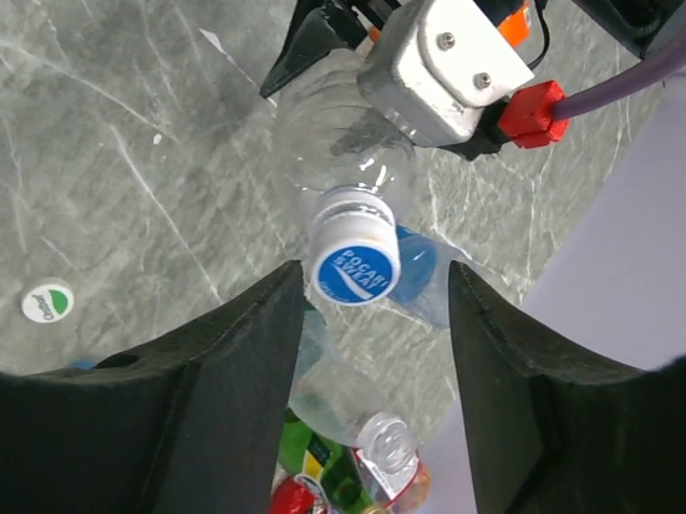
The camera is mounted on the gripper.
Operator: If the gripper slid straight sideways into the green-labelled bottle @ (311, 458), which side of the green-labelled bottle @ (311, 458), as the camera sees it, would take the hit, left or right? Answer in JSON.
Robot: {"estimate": "right"}
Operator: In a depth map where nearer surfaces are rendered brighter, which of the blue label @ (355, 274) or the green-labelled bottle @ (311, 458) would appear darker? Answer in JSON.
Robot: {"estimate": "the green-labelled bottle"}
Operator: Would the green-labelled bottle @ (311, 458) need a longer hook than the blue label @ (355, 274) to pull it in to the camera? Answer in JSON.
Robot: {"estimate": "yes"}
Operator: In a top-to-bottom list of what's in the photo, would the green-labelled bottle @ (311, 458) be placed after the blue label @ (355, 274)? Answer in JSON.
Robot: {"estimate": "yes"}
